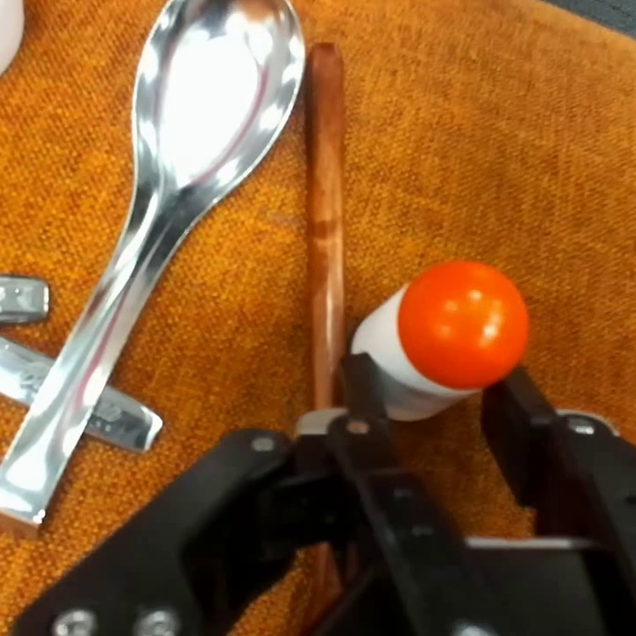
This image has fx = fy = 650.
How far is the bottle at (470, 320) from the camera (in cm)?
14.7
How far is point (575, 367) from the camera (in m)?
0.210
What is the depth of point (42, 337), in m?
0.178
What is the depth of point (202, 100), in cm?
18.4
